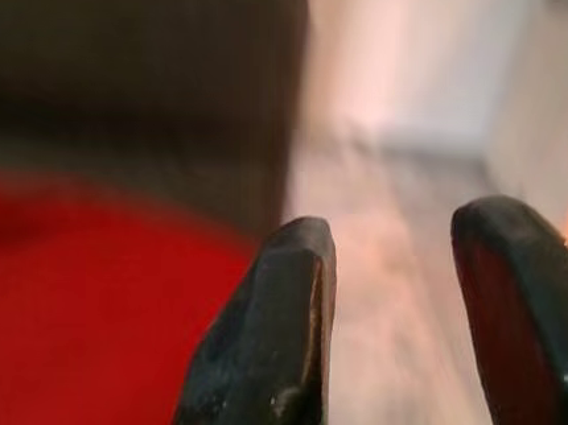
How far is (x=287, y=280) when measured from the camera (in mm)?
69

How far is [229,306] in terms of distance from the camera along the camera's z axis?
68 mm

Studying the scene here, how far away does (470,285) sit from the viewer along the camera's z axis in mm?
86

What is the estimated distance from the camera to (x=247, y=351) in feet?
0.196
